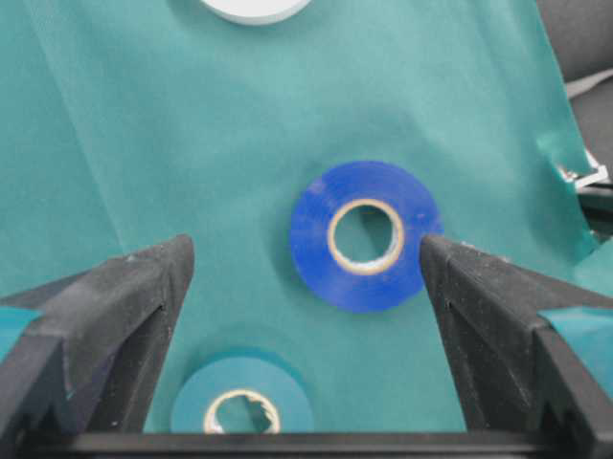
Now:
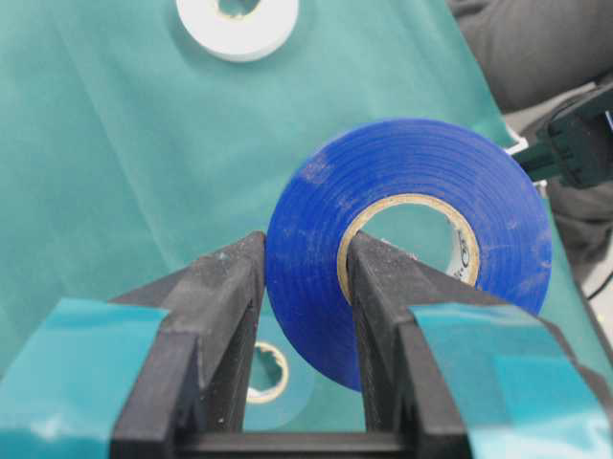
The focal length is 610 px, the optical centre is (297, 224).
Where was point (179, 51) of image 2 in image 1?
[167, 1]
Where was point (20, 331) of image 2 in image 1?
out of view
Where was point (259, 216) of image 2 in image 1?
[257, 230]
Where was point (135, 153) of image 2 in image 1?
[101, 133]
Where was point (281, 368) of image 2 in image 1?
[270, 421]
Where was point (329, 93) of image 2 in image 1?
[359, 78]
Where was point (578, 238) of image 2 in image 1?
hidden
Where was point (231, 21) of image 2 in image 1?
out of view
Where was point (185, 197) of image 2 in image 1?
[163, 196]
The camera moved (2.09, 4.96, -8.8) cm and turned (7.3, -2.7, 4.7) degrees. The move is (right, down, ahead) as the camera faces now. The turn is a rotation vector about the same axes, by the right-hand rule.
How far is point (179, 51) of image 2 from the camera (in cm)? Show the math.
In image 1: (167, 1)
Lens distortion: small
With the camera's turn undone = (167, 1) rotated by (-7.3, 2.7, -4.7) degrees = (187, 97)
Parallax in y = 97 − 51 = 46 px
Pixels from centre = 97 − 224 = -127 px
Depth = (focal length × move down − pixels from centre × move ahead) / parallax = (610 × 4.96 − (-127) × (-8.8)) / 46 = (3025.6 − 1117.6) / 46 = 1908 / 46 = 41.5 cm
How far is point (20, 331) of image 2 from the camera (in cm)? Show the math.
In image 1: out of view, so can't triangulate
Depth ≈ 41.0 cm
